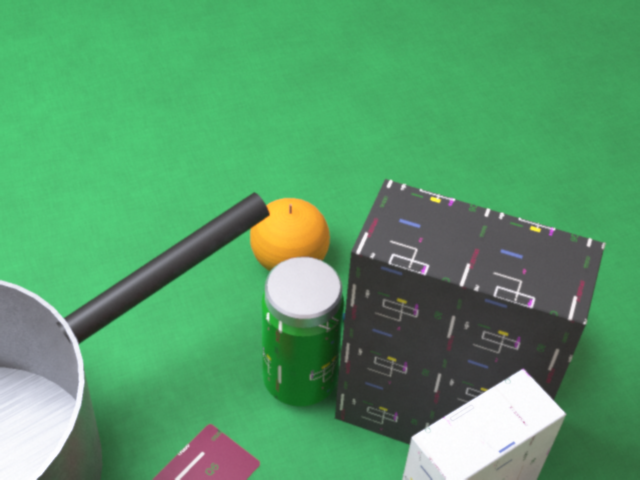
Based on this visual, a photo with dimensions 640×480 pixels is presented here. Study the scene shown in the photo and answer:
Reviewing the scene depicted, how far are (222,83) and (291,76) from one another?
0.074m

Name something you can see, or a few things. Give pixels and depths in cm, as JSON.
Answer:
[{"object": "jar", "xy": [301, 331], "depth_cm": 68.5}]

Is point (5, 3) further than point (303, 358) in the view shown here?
Yes

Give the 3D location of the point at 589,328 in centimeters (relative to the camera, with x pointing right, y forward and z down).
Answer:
(23.2, 82.6, 7.6)

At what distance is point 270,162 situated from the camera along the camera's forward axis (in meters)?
0.943

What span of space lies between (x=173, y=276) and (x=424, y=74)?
18.08 inches

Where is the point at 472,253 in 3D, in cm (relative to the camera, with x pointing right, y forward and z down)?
(9.6, 60.4, 0.9)

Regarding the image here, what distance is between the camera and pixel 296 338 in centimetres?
68.7

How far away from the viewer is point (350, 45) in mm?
1068

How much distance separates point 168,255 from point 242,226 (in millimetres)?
58

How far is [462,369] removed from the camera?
25.56 inches

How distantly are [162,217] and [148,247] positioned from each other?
0.038 metres

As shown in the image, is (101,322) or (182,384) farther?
(182,384)

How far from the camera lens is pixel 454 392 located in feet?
2.205

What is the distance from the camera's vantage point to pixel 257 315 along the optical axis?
82.2 centimetres

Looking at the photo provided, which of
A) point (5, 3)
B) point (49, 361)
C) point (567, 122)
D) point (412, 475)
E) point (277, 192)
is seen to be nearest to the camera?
point (412, 475)

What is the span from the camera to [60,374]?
745mm

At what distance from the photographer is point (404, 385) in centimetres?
68.8
